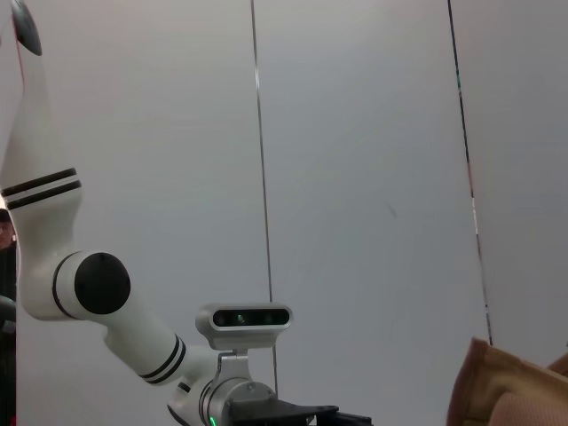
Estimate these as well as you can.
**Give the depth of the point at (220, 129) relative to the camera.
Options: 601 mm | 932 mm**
932 mm

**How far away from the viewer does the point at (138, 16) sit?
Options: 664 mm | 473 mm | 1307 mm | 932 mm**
932 mm

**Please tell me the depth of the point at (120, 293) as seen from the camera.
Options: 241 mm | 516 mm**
516 mm

